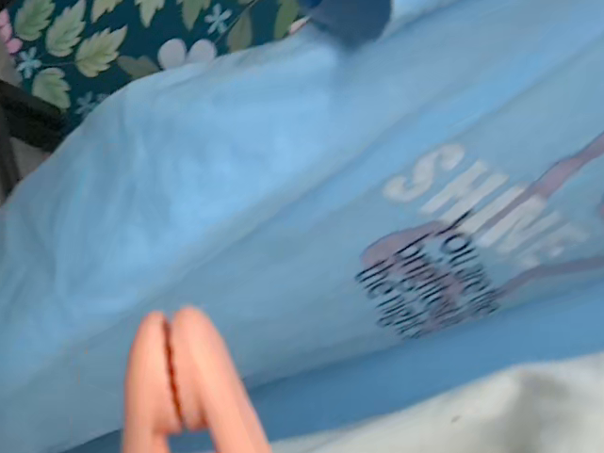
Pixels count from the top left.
nearer item, the spot at pixel [181, 369] vs the spot at pixel [507, 105] = the spot at pixel [181, 369]
the spot at pixel [34, 340] compared to the spot at pixel [158, 364], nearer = the spot at pixel [158, 364]
depth reading for the spot at pixel [602, 364] = 20.5 cm
